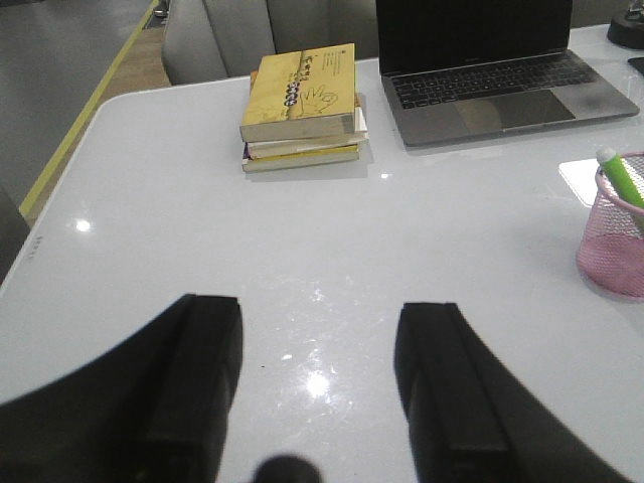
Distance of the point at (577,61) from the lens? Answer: 29.7 inches
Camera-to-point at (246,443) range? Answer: 14.8 inches
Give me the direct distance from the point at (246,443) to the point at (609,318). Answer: 12.4 inches
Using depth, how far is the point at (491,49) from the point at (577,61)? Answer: 5.0 inches
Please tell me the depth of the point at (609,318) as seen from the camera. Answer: 16.6 inches
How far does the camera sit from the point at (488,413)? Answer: 3.1 inches
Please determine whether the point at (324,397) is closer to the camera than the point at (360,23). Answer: yes
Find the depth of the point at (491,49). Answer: 31.0 inches
